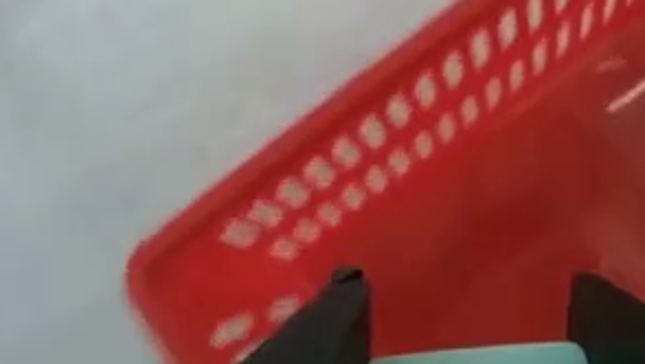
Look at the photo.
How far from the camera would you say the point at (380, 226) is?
The point at (380, 226) sits 18.6 cm from the camera.

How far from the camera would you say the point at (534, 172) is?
The point at (534, 172) sits 18.0 cm from the camera.

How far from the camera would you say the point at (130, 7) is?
The point at (130, 7) sits 21.8 cm from the camera.

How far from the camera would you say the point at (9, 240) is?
The point at (9, 240) sits 21.9 cm from the camera.

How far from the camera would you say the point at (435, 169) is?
The point at (435, 169) sits 18.4 cm from the camera.

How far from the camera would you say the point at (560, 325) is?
The point at (560, 325) sits 17.8 cm from the camera.

